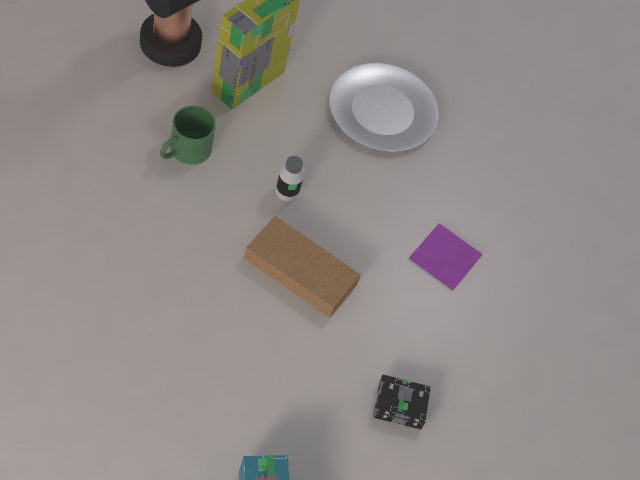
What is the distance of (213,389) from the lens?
1973 mm

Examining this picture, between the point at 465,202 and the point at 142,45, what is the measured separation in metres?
0.68

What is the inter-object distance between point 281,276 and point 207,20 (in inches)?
23.88

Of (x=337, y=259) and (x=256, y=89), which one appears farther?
(x=256, y=89)

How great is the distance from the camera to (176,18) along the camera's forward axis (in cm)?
222.8

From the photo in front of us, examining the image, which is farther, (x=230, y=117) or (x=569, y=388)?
(x=230, y=117)

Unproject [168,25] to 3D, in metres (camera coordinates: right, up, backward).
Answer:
(-0.282, 0.400, -2.244)

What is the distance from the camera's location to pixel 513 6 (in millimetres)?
2547

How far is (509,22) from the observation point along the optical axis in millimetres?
2520

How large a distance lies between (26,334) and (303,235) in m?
0.50

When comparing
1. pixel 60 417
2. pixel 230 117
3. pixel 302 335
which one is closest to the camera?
pixel 60 417

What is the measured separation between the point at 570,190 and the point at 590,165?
0.264ft

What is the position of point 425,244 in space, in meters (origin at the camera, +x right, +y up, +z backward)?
(0.192, -0.008, -2.186)

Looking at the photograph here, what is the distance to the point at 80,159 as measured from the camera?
2165mm

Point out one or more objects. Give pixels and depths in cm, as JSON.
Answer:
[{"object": "box", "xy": [302, 266], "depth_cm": 208.1}, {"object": "mug", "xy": [190, 136], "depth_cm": 222.7}]

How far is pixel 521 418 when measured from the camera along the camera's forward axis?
2.04m

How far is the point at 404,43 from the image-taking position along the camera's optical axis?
2.44m

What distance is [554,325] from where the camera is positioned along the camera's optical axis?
2146 mm
